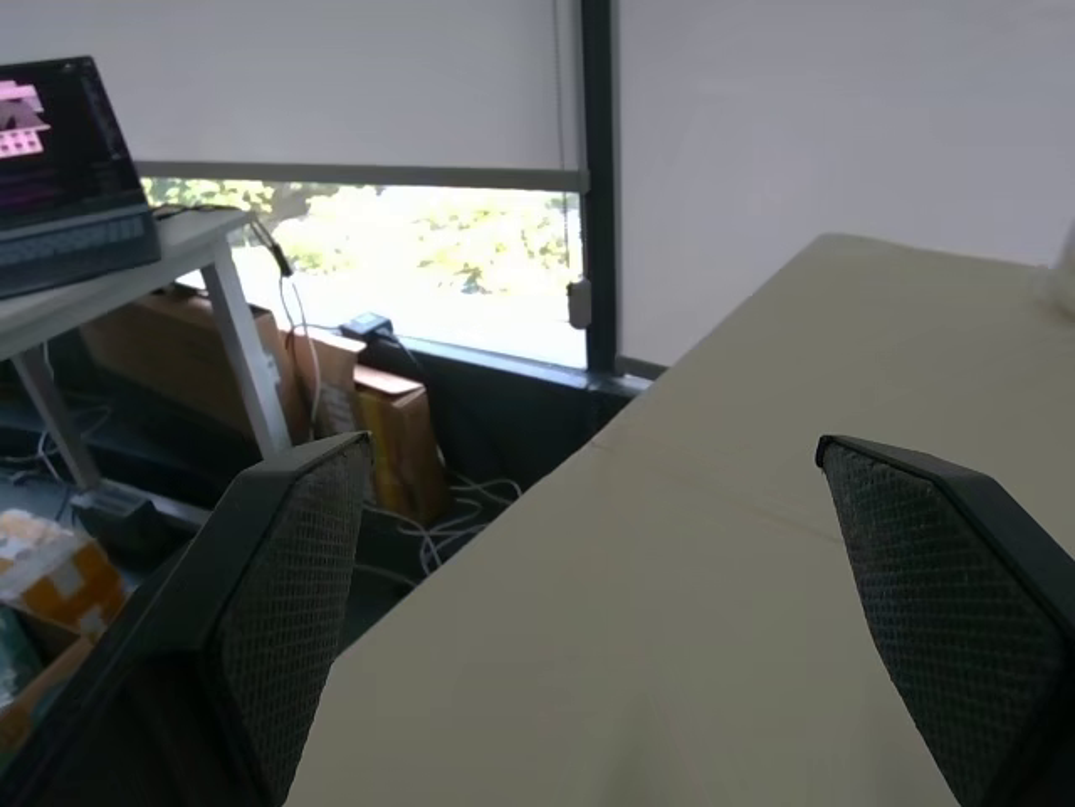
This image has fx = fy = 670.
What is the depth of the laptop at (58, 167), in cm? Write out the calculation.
Real span: about 26.6 cm
Edge pixels: (38, 61), (81, 279)
Span in the image = sqrt((81 - 38)^2 + (279 - 61)^2) = 222 px
Depth = focal length * real span / span in the image = 670 * 26.6 / 222 = 80.3 cm
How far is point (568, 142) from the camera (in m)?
0.949
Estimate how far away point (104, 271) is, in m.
0.875
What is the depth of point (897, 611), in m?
0.083
